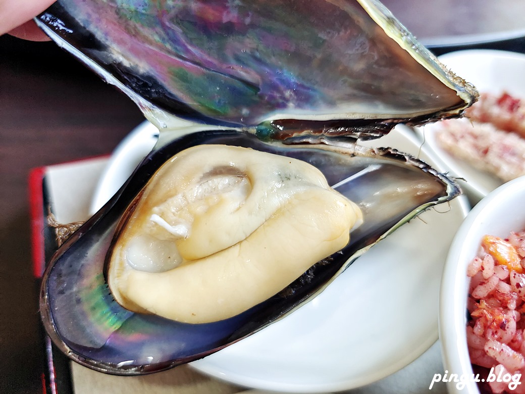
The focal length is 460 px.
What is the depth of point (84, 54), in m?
0.119
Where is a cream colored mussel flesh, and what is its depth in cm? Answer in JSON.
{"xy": [225, 233], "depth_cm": 12.4}
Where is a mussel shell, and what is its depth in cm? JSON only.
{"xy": [176, 341], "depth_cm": 11.7}
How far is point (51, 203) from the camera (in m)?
0.162
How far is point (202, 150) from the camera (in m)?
0.132
